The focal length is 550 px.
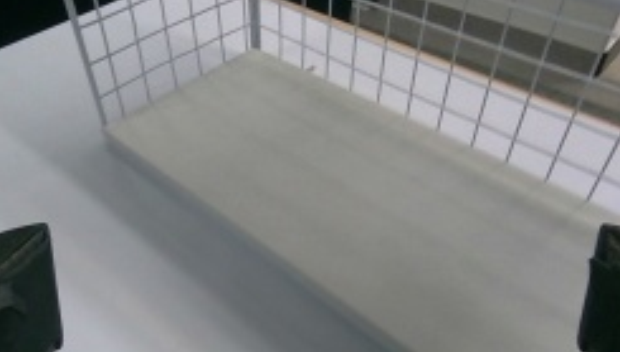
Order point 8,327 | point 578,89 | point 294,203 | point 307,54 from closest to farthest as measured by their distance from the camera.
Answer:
1. point 8,327
2. point 294,203
3. point 307,54
4. point 578,89

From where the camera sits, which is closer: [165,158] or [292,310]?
[292,310]

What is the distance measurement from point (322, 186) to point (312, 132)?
53mm

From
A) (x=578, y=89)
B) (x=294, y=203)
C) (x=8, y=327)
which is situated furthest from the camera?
(x=578, y=89)

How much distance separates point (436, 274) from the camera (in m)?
0.29

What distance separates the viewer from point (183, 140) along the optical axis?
373 millimetres

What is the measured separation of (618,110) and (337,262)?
1472 millimetres

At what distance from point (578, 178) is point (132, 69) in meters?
0.35

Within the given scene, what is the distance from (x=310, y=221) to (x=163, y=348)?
0.351 ft

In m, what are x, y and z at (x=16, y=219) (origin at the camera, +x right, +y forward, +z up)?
(-0.187, 0.337, -0.027)

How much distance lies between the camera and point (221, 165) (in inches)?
13.88

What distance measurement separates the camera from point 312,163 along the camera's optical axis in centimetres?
35.6

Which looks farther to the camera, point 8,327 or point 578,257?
point 578,257

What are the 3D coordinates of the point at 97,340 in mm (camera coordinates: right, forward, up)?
(-110, 273, -85)

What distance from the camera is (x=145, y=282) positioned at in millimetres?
301

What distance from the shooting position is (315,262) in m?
0.29

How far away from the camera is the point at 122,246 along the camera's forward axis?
32.0 centimetres

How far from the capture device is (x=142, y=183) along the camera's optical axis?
0.36 meters

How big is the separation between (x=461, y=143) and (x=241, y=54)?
197 millimetres

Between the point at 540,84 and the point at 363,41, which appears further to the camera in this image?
the point at 540,84

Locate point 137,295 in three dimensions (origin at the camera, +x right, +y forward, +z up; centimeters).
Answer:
(-9.5, 29.4, -6.6)

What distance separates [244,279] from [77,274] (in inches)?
3.82

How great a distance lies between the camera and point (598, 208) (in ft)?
1.07
